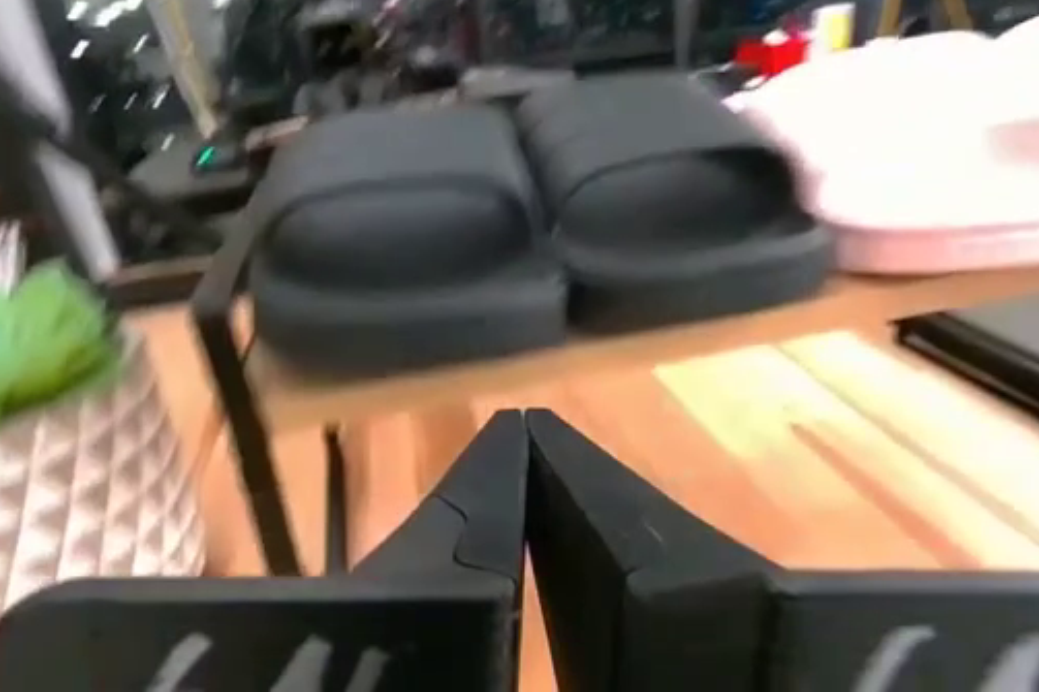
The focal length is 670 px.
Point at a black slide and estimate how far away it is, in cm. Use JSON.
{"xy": [688, 238], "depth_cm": 21.9}
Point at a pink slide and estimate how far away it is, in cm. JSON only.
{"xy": [945, 127], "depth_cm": 21.3}
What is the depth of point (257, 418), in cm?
19.7
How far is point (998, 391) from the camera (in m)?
0.409
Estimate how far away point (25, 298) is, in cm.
27.6
